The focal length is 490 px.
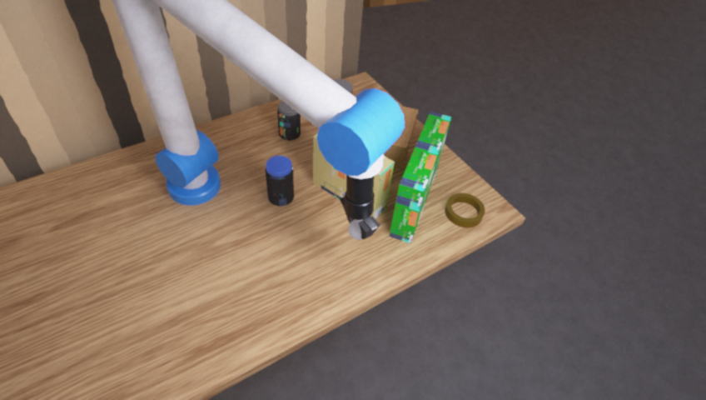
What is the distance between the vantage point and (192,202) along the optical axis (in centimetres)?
124.8

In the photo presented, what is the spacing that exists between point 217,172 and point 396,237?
503 mm

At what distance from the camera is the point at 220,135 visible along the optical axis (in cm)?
144.8

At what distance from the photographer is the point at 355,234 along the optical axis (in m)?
0.979

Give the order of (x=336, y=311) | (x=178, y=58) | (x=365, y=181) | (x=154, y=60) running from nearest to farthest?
(x=365, y=181) → (x=154, y=60) → (x=336, y=311) → (x=178, y=58)

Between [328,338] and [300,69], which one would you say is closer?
[300,69]

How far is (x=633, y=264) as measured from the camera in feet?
7.100

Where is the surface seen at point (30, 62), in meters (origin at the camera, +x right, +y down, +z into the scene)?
(-0.769, -0.326, 1.166)

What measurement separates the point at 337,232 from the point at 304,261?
0.119 m

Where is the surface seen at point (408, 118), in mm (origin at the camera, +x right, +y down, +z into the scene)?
(162, -237, 1428)

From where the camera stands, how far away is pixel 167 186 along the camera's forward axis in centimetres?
125.5

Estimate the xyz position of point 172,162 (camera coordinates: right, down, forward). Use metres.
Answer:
(-0.426, -0.090, 1.156)

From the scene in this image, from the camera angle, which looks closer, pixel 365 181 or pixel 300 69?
pixel 300 69

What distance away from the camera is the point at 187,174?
117.6 cm

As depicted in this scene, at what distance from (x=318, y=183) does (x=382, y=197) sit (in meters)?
0.195

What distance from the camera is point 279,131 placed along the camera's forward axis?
143.9 centimetres

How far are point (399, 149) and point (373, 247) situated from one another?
305 millimetres

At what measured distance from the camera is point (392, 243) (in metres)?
1.222

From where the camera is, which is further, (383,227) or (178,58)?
(178,58)

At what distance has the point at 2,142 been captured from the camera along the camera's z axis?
125.3cm

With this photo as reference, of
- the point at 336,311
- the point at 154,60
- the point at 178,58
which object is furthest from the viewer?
the point at 178,58

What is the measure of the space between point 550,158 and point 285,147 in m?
1.710

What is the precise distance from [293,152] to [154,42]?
1.736 feet
